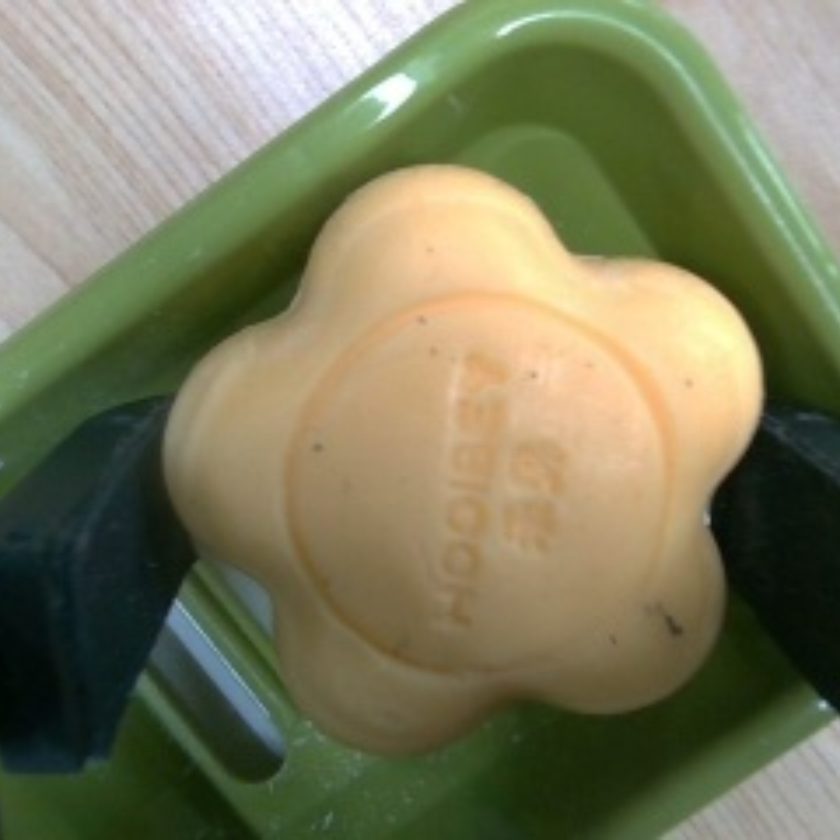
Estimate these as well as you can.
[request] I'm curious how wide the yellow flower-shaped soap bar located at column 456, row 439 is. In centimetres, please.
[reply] 5.5 centimetres
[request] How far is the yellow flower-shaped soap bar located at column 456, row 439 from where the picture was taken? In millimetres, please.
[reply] 63 millimetres
